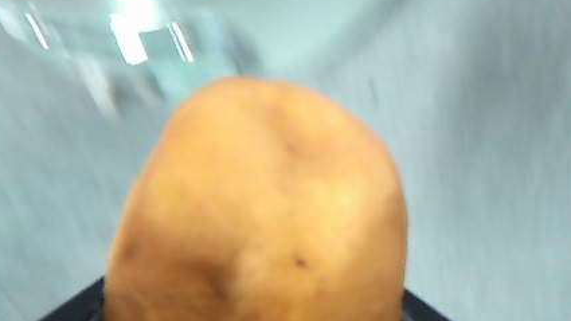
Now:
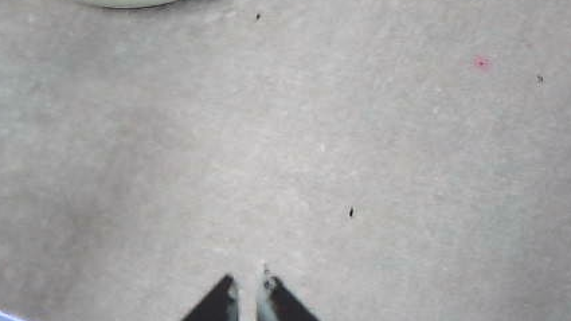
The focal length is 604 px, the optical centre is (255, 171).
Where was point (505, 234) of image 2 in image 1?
out of view
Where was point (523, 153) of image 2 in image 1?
out of view
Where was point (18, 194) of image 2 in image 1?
out of view
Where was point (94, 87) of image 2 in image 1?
hidden
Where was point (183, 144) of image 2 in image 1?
hidden
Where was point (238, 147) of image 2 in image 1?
hidden
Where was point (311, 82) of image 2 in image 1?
[457, 200]
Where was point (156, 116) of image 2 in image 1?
hidden
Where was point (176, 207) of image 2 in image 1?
out of view
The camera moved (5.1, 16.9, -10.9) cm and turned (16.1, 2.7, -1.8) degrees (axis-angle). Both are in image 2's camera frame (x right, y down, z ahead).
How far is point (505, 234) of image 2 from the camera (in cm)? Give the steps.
Same point in image 1: out of view, so can't triangulate
Depth by eye ≈ 35.7 cm
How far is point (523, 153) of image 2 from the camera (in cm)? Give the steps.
Same point in image 1: out of view, so can't triangulate
Depth by eye ≈ 37.3 cm
